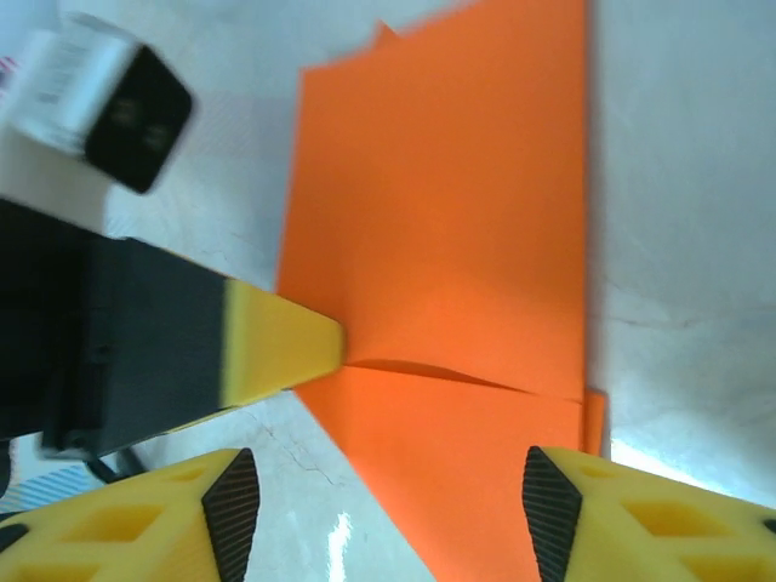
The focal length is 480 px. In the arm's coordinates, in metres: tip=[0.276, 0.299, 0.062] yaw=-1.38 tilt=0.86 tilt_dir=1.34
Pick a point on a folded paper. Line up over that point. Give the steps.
Folded paper: at (449, 243)
Where the gripper would land: (523, 404)
Gap right in the picture ≈ -0.025 m
Gap up in the picture ≈ 0.043 m
Picture right, in the arm's axes = (cos(yaw), sin(yaw)) = (cos(-1.38), sin(-1.38)) = (0.190, -0.982)
Picture up, in the arm's axes = (-sin(yaw), cos(yaw)) = (0.982, 0.190)
Move = gap right * picture right + gap up * picture up = -0.025 * (0.190, -0.982) + 0.043 * (0.982, 0.190) = (0.037, 0.033) m
Goal = tip + move = (0.276, 0.299) + (0.037, 0.033) = (0.313, 0.332) m
Length of the move = sqrt(0.037^2 + 0.033^2) = 0.050 m
Already lined up (within 0.02 m)? 0.050 >= 0.02, so no
